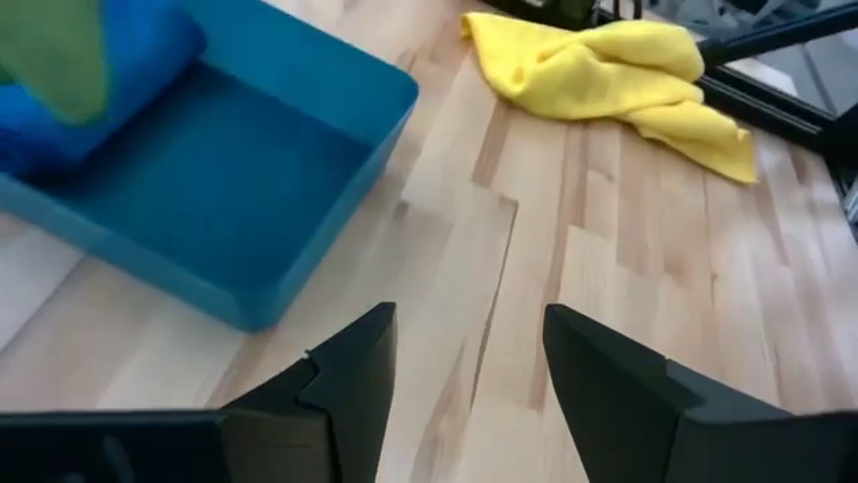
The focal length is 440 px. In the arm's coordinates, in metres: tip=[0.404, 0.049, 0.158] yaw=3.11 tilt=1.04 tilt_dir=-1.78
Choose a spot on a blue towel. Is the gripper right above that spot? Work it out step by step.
Blue towel: pixel (153, 35)
Going straight down, the gripper lands at: (373, 452)
Error right in the picture: about -0.175 m
Error up in the picture: about 0.229 m
Picture right, in the arm's axes = (cos(yaw), sin(yaw)) = (cos(3.11), sin(3.11)) = (-1.000, 0.032)
Picture up, in the arm's axes = (-sin(yaw), cos(yaw)) = (-0.032, -1.000)
Move = error right * picture right + error up * picture up = -0.175 * (-1.000, 0.032) + 0.229 * (-0.032, -1.000) = (0.168, -0.235) m
Target = tip + move = (0.404, 0.049) + (0.168, -0.235) = (0.572, -0.186) m
Length of the move = sqrt(0.168^2 + (-0.235)^2) = 0.289 m
Lined up (within 0.02 m)? 0.289 >= 0.02, so no
